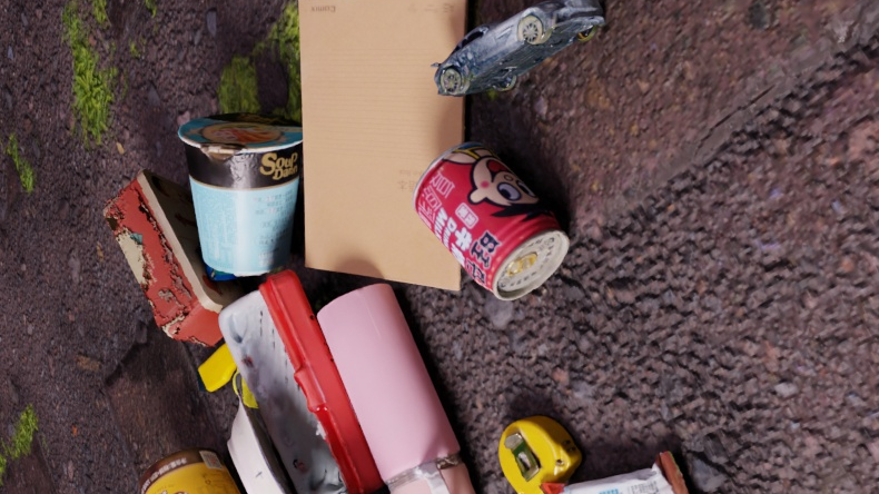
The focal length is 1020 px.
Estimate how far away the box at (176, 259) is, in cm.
100.3
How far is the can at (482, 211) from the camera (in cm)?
68.6
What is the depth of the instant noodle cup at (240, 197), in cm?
89.4
